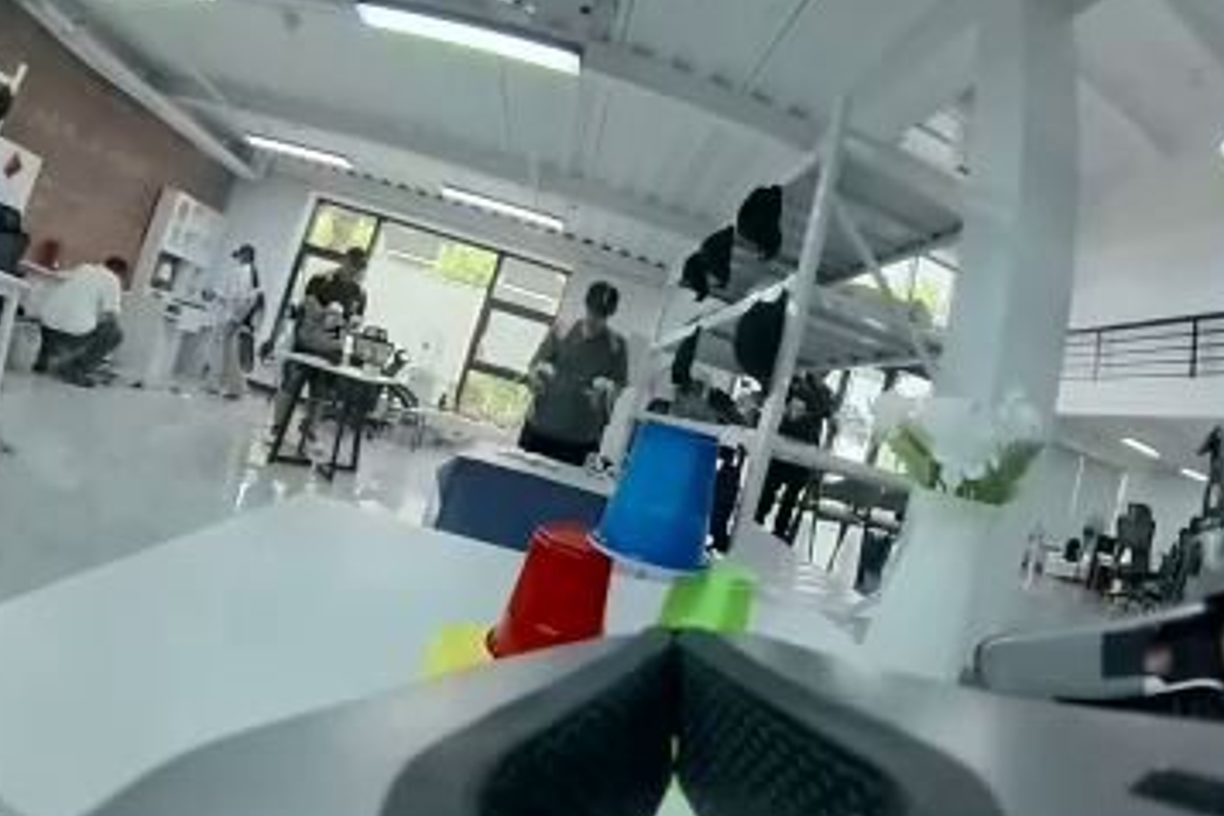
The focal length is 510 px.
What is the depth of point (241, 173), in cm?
430.7
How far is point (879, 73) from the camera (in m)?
2.146
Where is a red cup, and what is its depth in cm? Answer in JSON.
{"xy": [560, 605], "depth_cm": 26.7}
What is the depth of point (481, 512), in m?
1.927
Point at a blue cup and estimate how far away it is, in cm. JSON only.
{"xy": [656, 512], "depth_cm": 26.9}
